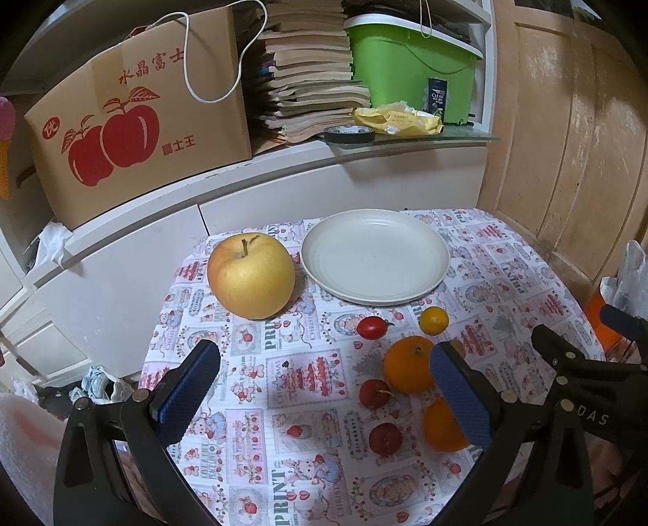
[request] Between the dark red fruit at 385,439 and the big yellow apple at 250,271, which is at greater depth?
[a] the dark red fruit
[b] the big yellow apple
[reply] b
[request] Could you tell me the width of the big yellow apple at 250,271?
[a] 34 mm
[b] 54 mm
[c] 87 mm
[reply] c
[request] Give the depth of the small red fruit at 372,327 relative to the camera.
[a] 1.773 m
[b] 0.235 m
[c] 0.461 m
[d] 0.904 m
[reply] b
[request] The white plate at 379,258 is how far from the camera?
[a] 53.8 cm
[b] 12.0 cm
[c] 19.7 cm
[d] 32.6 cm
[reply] d
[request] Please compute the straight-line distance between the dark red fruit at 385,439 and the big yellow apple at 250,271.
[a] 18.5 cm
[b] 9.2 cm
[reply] a
